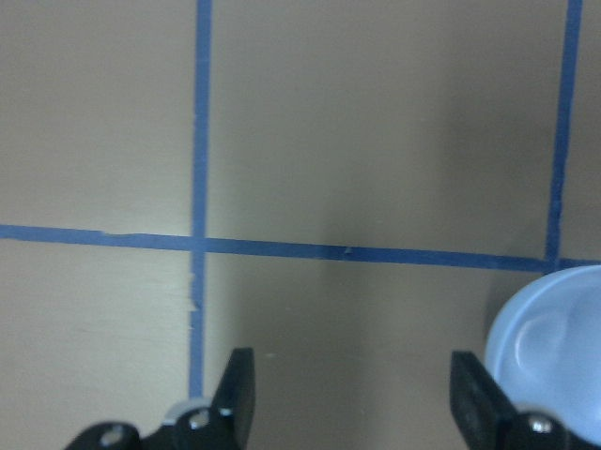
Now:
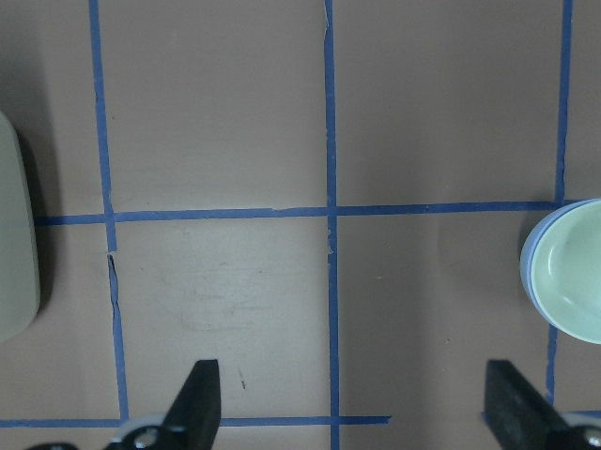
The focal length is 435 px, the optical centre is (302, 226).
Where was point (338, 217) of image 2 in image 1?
[208, 254]
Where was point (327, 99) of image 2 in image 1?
[202, 68]
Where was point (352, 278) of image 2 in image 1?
[223, 353]
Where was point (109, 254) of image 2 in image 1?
out of view
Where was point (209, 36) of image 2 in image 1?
out of view
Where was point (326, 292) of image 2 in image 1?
[180, 370]
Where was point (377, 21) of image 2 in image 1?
out of view
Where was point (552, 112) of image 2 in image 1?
[550, 121]
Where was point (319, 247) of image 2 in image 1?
[174, 300]
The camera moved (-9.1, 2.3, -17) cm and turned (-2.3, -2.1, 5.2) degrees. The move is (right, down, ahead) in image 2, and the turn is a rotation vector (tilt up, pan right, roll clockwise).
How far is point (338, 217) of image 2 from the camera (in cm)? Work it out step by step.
Same point in image 1: (208, 254)
Lens distortion: small
Corrected for the turn = (208, 254) rotated by (2.3, 2.1, -5.2) degrees = (227, 244)
Shift in x = 227 - 338 = -111 px
Pixels from centre = 227 - 302 = -75 px
Depth = (focal length * move right - pixels from centre * move ahead) / shift = (435 * (-9.1) - (-75) * (-17)) / (-111) = (-3958.5 - 1275) / (-111) = -5233.5 / (-111) = 47.1 cm
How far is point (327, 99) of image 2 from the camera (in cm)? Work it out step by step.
Same point in image 1: (202, 68)
Lens distortion: small
Corrected for the turn = (202, 68) rotated by (2.3, 2.1, -5.2) degrees = (203, 59)
Shift in x = 203 - 327 = -124 px
Pixels from centre = 203 - 302 = -99 px
Depth = (focal length * move right - pixels from centre * move ahead) / shift = (435 * (-9.1) - (-99) * (-17)) / (-124) = (-3958.5 - 1683) / (-124) = -5641.5 / (-124) = 45.5 cm
